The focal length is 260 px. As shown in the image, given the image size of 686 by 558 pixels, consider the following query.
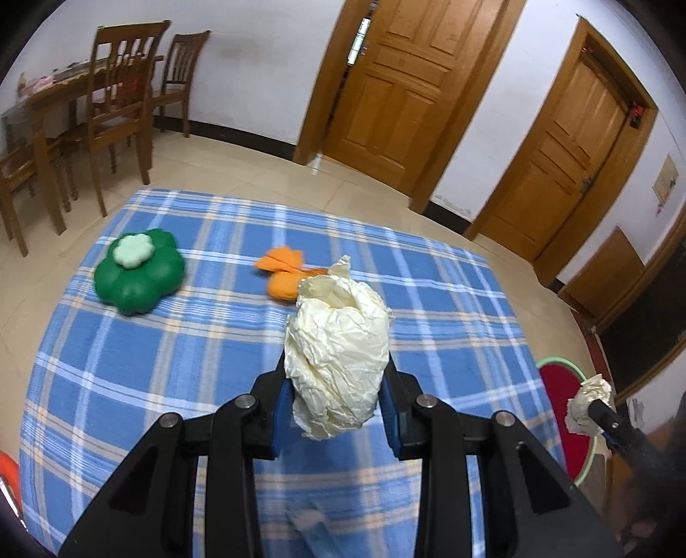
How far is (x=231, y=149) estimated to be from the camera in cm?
164.0

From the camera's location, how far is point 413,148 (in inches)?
65.44

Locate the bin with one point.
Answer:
[560, 395]

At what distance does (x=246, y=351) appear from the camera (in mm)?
192

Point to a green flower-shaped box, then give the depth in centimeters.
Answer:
(139, 271), 17.3 centimeters

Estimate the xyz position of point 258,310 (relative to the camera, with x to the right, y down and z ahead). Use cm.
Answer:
(-7.0, 2.3, 22.0)

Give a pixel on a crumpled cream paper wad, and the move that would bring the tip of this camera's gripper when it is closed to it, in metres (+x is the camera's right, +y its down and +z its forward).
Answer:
[339, 356], offset (0.000, -0.010, -0.043)

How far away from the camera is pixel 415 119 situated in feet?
4.993

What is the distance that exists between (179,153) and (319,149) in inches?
42.17

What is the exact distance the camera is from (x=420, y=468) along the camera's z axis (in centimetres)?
16.3

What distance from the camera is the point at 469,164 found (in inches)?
55.59

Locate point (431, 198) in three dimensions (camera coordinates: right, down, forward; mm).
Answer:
(622, -577, 1661)

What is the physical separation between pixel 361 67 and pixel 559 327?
2.395 m

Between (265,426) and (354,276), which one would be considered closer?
(265,426)

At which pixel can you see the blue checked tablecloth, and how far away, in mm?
(172, 356), 166 mm

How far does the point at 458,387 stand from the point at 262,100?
6.405 feet

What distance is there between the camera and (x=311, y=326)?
9.1 centimetres

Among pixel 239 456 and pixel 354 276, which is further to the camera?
pixel 354 276

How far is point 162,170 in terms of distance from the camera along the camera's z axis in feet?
4.139

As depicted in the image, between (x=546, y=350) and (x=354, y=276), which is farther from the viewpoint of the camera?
(x=546, y=350)

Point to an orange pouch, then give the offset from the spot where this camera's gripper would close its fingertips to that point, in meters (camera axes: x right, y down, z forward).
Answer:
[285,277], offset (-0.047, -0.041, 0.097)

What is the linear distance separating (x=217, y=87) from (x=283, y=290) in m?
2.057
